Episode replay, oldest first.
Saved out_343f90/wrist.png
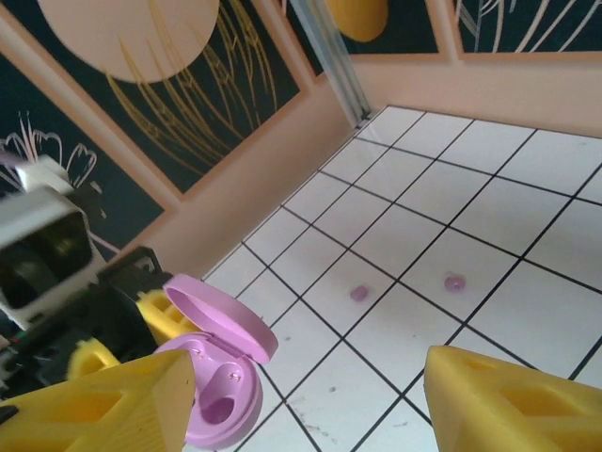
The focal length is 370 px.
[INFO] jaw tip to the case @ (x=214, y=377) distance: 8 centimeters
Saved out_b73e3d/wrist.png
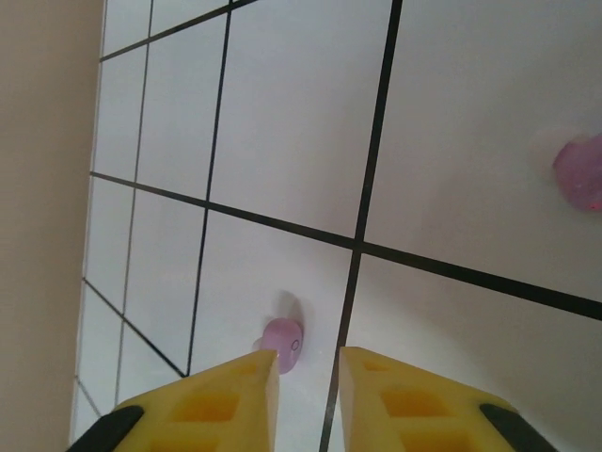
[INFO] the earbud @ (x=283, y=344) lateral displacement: 1 centimeter left
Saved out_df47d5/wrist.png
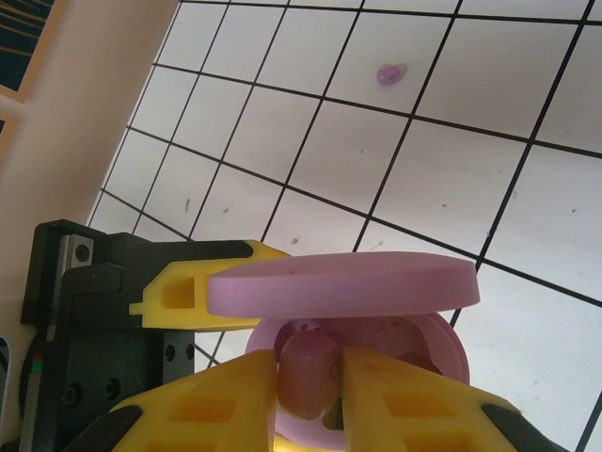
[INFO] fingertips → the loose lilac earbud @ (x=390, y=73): 32 centimeters
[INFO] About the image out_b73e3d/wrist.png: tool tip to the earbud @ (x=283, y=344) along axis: 4 centimeters
